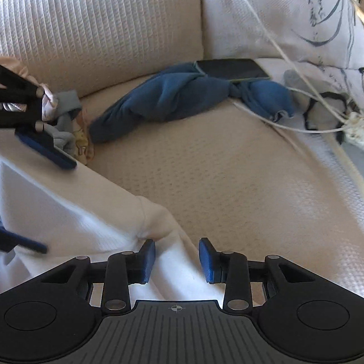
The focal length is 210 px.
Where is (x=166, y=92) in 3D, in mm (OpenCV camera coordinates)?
(-20, -125, 273)

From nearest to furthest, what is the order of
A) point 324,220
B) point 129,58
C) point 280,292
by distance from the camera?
point 280,292 < point 324,220 < point 129,58

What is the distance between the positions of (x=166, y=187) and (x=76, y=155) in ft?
0.44

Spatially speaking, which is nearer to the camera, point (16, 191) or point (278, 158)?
point (16, 191)

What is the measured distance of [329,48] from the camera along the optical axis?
1.721ft

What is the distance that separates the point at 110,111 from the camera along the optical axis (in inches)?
10.48

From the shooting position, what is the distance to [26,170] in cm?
12.5

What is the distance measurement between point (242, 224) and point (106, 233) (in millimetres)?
147

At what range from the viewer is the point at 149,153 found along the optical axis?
274mm

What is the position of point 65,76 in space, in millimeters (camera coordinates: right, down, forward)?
(-185, -173, 266)

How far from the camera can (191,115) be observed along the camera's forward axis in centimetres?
31.1

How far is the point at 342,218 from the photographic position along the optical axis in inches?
9.08

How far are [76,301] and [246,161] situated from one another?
0.856ft

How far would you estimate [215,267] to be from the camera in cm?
9.5

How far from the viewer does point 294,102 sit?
0.32 metres

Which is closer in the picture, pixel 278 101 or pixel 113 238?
pixel 113 238

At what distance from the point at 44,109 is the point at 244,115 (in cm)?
29.7
